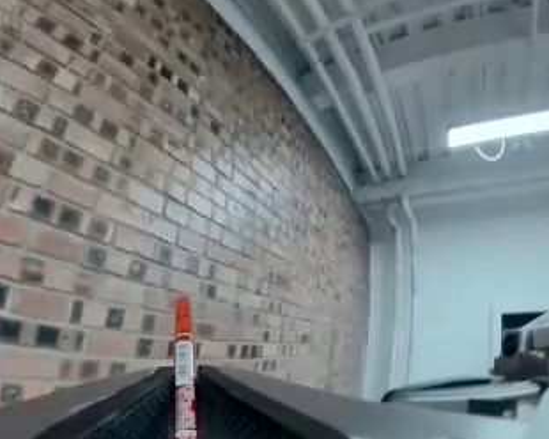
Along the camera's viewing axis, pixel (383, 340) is 112in out.
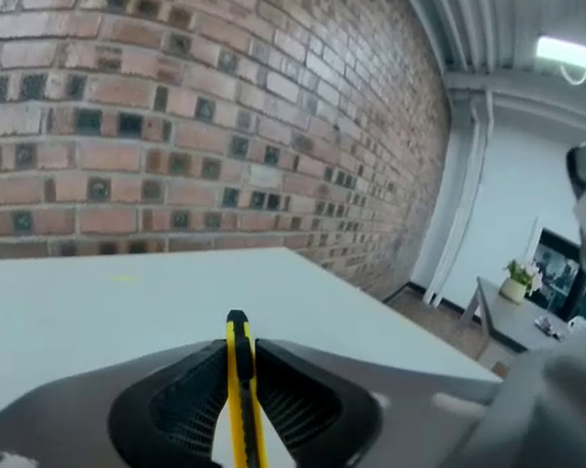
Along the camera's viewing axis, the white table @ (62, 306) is 5in out.
